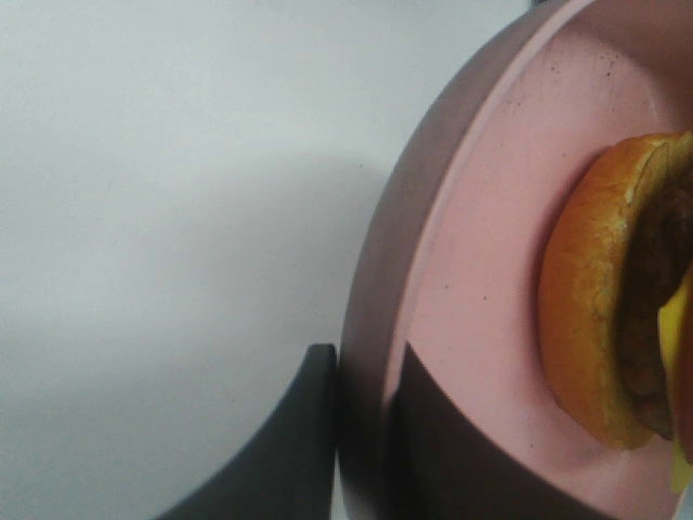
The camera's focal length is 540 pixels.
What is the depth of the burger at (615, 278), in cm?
15.6
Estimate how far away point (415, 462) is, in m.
0.07
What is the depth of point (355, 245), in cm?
31.0
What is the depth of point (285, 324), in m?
0.28
